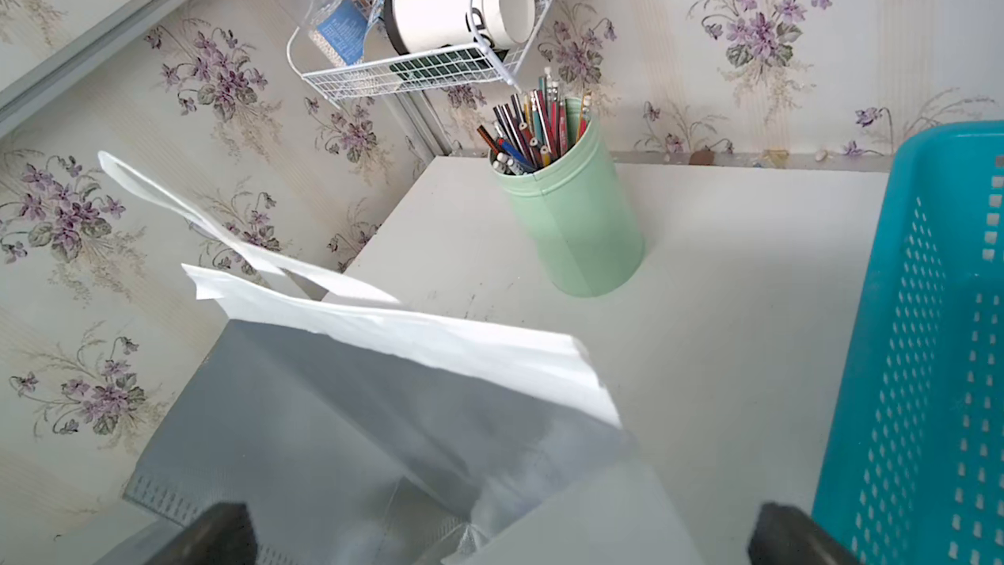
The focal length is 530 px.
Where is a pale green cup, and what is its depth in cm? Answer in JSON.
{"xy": [569, 200], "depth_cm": 46.1}
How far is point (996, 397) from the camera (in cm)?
32.9
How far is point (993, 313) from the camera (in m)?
0.36
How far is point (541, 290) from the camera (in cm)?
57.3
